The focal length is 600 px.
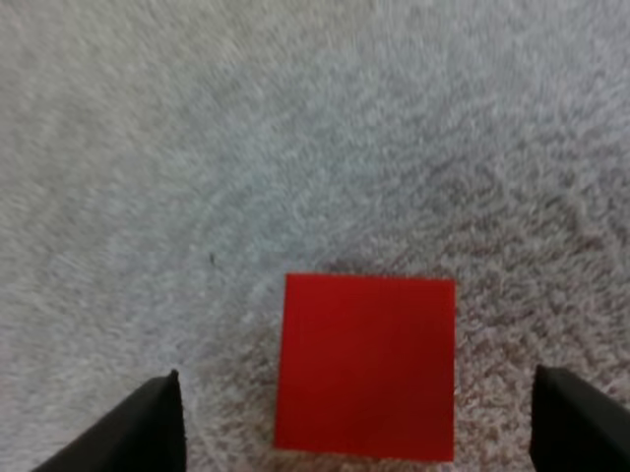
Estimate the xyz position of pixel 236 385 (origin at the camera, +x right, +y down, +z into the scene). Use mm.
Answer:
(-25, 41, 174)

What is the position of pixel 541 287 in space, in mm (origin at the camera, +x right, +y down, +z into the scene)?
(62, 12, 170)

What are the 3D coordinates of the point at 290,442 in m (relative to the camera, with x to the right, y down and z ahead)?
(-0.007, 0.043, 0.132)

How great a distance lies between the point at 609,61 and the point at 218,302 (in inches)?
5.44

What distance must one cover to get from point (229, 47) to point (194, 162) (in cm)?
4.0

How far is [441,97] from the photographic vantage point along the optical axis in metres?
0.18

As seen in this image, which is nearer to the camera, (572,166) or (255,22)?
(572,166)

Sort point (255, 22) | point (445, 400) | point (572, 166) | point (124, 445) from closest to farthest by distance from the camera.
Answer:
point (124, 445) < point (445, 400) < point (572, 166) < point (255, 22)

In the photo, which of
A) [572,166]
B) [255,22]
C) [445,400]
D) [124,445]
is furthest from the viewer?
[255,22]

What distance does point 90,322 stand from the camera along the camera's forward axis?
0.598 ft

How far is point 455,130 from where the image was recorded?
0.18m

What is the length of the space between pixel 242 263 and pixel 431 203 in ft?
0.20

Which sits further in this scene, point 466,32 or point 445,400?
point 466,32

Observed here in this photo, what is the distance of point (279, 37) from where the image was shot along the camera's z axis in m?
0.20

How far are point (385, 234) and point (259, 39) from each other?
0.08 m

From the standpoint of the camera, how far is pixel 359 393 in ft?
0.43

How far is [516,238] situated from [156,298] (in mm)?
108

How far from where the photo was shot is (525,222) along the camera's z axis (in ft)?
0.57

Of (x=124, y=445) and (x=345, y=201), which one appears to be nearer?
(x=124, y=445)

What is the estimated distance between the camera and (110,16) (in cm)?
20.3

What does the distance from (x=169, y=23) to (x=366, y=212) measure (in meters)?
0.09

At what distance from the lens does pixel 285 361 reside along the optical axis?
0.14m

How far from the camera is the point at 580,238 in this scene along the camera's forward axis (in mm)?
172
